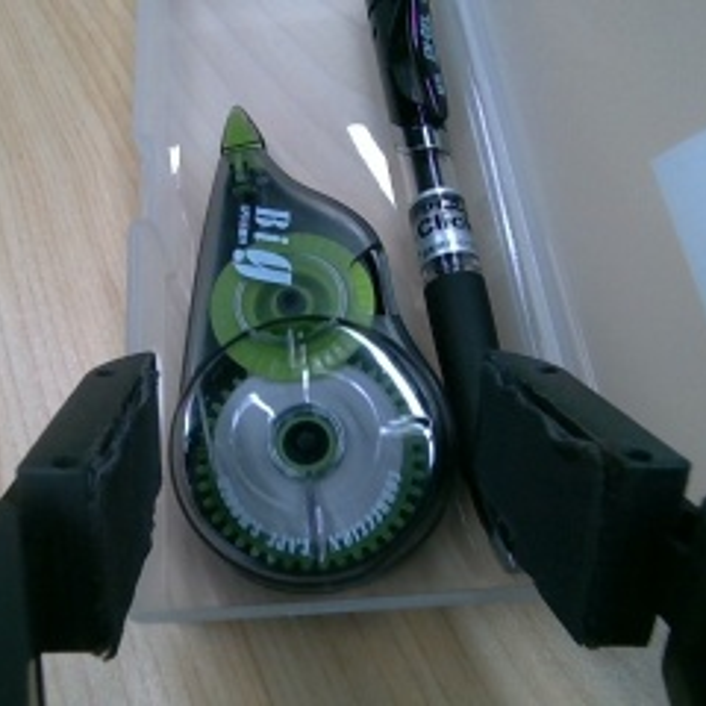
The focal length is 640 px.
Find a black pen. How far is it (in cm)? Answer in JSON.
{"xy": [460, 263], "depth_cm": 11.9}
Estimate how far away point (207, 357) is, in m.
0.097
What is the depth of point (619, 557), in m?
0.065
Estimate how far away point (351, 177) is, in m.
0.148
